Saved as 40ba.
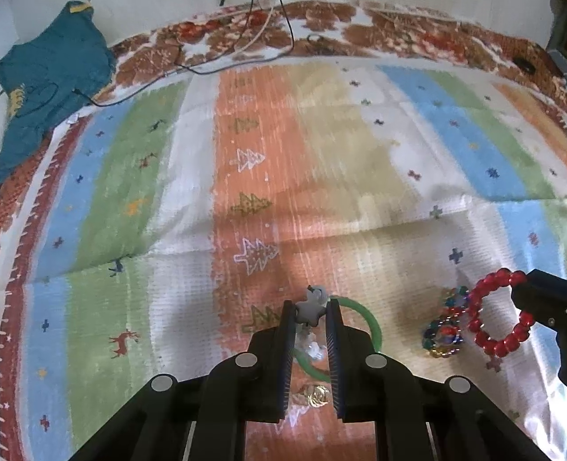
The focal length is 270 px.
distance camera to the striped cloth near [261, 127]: 0.346 m
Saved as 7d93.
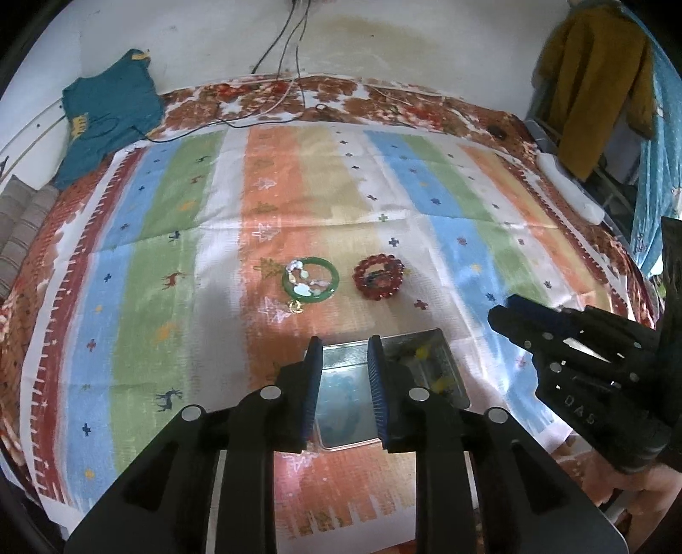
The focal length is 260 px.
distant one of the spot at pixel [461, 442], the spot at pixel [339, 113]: the spot at pixel [339, 113]
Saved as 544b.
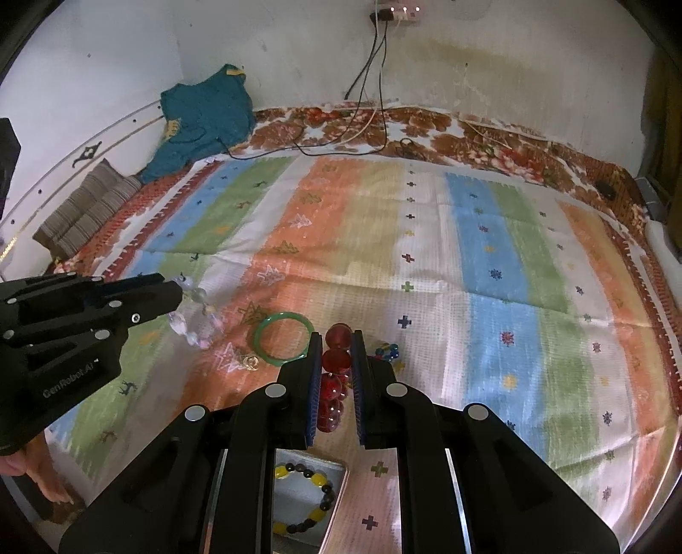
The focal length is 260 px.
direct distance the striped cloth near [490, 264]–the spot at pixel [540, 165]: 0.544 m
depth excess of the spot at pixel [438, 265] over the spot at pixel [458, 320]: 0.064 m
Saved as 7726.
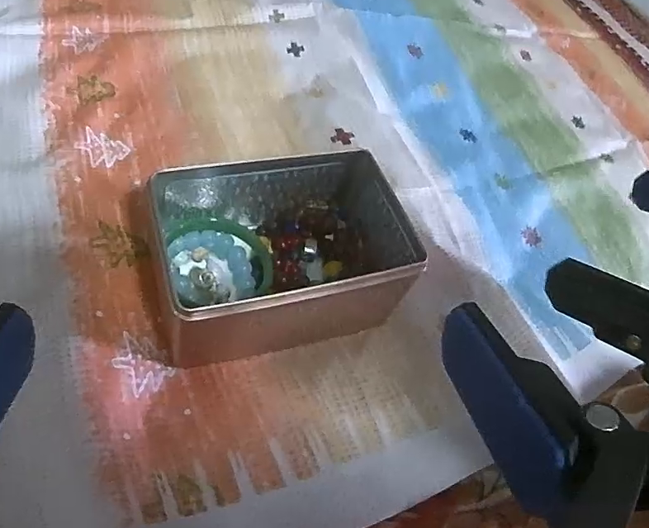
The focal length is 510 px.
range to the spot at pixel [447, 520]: 0.236 m
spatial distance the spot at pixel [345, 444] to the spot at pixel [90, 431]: 0.133 m
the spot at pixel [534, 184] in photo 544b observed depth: 0.543 m
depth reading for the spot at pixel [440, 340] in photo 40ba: 0.189 m
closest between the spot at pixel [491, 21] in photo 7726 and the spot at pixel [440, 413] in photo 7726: the spot at pixel [440, 413] in photo 7726
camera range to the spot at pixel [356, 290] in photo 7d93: 0.337 m
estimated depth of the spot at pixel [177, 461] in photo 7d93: 0.045 m
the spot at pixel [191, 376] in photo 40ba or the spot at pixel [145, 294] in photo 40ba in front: the spot at pixel [191, 376] in photo 40ba
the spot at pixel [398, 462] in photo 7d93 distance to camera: 0.211 m
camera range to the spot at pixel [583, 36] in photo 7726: 0.672 m
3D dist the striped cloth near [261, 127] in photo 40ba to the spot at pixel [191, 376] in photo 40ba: 0.300 m
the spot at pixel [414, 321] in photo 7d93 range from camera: 0.319 m
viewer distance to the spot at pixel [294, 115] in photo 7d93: 0.637 m
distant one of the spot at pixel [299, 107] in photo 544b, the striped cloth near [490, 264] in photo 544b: the spot at pixel [299, 107] in photo 544b
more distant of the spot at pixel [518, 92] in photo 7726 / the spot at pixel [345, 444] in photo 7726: the spot at pixel [518, 92] in photo 7726
